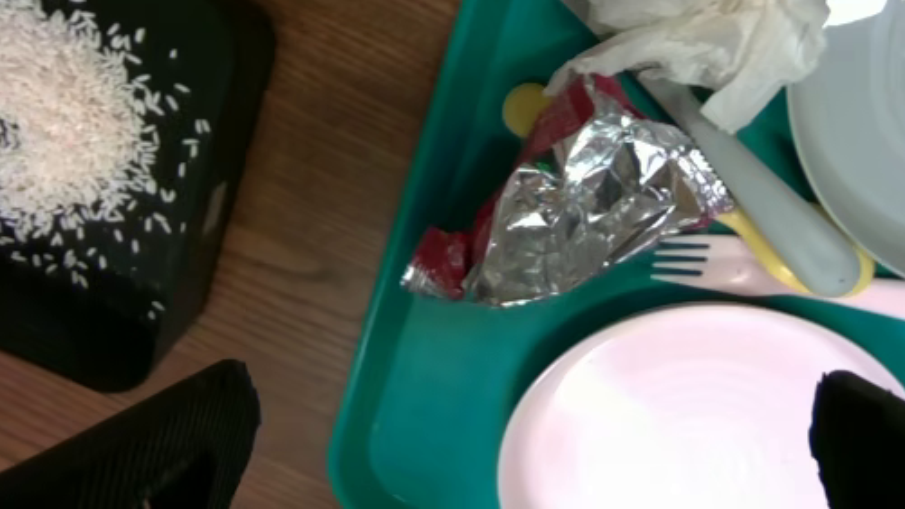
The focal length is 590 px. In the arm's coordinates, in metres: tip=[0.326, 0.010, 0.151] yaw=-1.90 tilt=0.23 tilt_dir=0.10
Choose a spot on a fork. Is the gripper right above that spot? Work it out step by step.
Fork: at (728, 273)
Spot straight below the gripper: (564, 215)
Error right in the picture ≈ 0.065 m
Error up in the picture ≈ -0.037 m
Picture right, in the arm's axes = (cos(yaw), sin(yaw)) = (cos(-1.90), sin(-1.90)) = (-0.323, -0.946)
Picture up, in the arm's axes = (-sin(yaw), cos(yaw)) = (0.946, -0.323)
Move = error right × picture right + error up × picture up = 0.065 × (-0.323, -0.946) + (-0.037) × (0.946, -0.323) = (-0.056, -0.050) m
Goal = tip + move = (0.326, 0.010) + (-0.056, -0.050) = (0.270, -0.040) m
Distance to move = √((-0.056)² + (-0.050)²) = 0.075 m
Lined up (within 0.02 m)? 0.075 ≥ 0.02, so no
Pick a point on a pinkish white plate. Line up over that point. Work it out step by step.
Pinkish white plate: at (662, 421)
Spot straight below the gripper: (564, 215)
Error right in the picture ≈ 0.044 m
Error up in the picture ≈ -0.113 m
Picture right, in the arm's axes = (cos(yaw), sin(yaw)) = (cos(-1.90), sin(-1.90)) = (-0.323, -0.946)
Picture up, in the arm's axes = (-sin(yaw), cos(yaw)) = (0.946, -0.323)
Move = error right × picture right + error up × picture up = 0.044 × (-0.323, -0.946) + (-0.113) × (0.946, -0.323) = (-0.121, -0.005) m
Goal = tip + move = (0.326, 0.010) + (-0.121, -0.005) = (0.205, 0.005) m
Distance to move = √((-0.121)² + (-0.005)²) = 0.121 m
Lined up before the move (within 0.02 m)? 0.121 ≥ 0.02, so no
